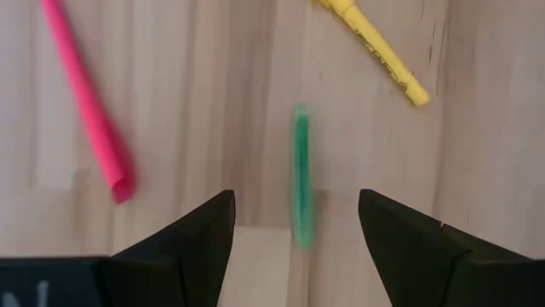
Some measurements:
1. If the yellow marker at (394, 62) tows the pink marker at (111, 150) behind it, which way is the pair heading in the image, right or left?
right
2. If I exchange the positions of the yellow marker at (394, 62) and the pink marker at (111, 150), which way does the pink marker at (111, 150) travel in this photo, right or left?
right
